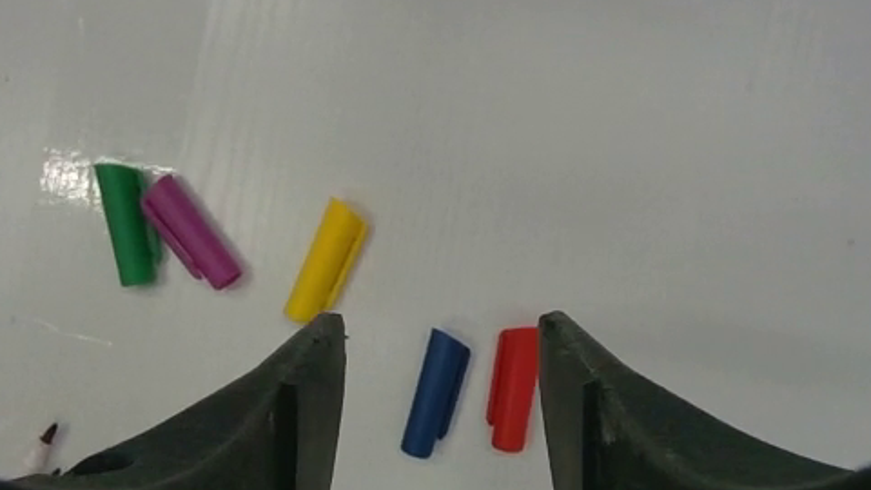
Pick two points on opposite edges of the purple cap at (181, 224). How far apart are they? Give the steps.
Physical span ≈ 4.0 cm
Endpoints: (153, 186), (226, 285)
Span in the image = √((226 − 153)² + (285 − 186)²) = 123 px
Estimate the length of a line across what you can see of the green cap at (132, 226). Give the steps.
Physical span ≈ 4.0 cm
Endpoints: (118, 165), (145, 283)
Span in the image = √((145 − 118)² + (283 − 165)²) = 121 px
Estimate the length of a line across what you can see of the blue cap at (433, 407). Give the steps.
Physical span ≈ 4.0 cm
Endpoints: (420, 456), (452, 338)
Span in the image = √((452 − 420)² + (456 − 338)²) = 122 px
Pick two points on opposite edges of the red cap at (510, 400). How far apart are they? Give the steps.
Physical span ≈ 4.1 cm
Endpoints: (502, 450), (522, 327)
Span in the image = √((522 − 502)² + (450 − 327)²) = 125 px
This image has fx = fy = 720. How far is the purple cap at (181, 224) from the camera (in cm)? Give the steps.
Depth = focal length × physical span / span in the image = 720 × 4.0 / 123 = 23.4 cm
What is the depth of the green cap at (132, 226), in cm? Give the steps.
Depth = focal length × physical span / span in the image = 720 × 4.0 / 121 = 23.8 cm
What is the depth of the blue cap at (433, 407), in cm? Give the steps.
Depth = focal length × physical span / span in the image = 720 × 4.0 / 122 = 23.6 cm
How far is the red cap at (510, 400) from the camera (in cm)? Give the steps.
Depth = focal length × physical span / span in the image = 720 × 4.1 / 125 = 23.6 cm
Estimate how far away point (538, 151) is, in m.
0.23
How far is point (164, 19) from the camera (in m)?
0.24
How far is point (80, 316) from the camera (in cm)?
24.4
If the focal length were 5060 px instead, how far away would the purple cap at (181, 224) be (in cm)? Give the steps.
Depth = focal length × physical span / span in the image = 5060 × 4.0 / 123 = 164.6 cm
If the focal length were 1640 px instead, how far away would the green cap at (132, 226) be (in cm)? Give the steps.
Depth = focal length × physical span / span in the image = 1640 × 4.0 / 121 = 54.2 cm
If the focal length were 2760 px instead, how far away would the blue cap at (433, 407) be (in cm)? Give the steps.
Depth = focal length × physical span / span in the image = 2760 × 4.0 / 122 = 90.5 cm
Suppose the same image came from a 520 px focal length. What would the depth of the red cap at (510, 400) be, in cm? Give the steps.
Depth = focal length × physical span / span in the image = 520 × 4.1 / 125 = 17.1 cm
